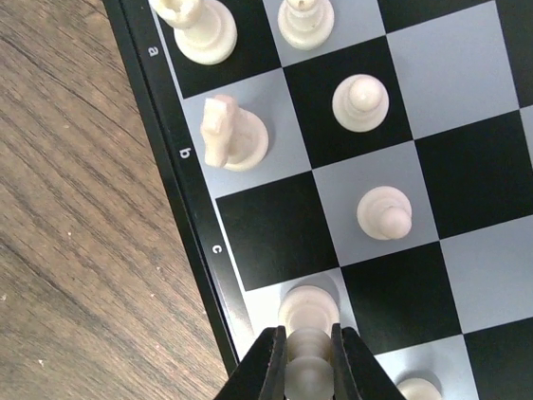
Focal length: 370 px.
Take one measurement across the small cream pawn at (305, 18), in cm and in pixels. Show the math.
True span ≈ 1.6 cm
Edge pixels: (278, 18), (334, 18)
Span in the image = 334 - 278 = 56 px
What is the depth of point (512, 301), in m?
0.115
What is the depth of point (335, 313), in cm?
11.5
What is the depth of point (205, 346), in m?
0.141
